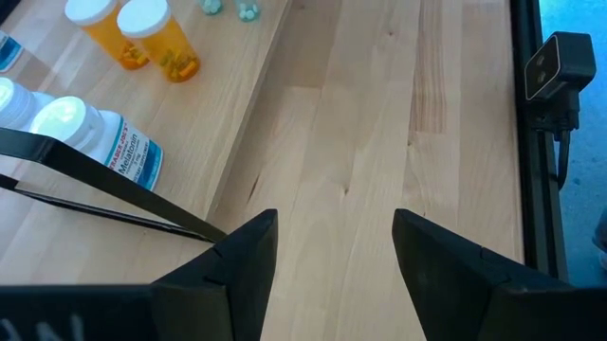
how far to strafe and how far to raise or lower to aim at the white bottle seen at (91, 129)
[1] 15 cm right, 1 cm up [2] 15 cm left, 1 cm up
2
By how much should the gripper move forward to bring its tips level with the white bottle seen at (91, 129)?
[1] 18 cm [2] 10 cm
2
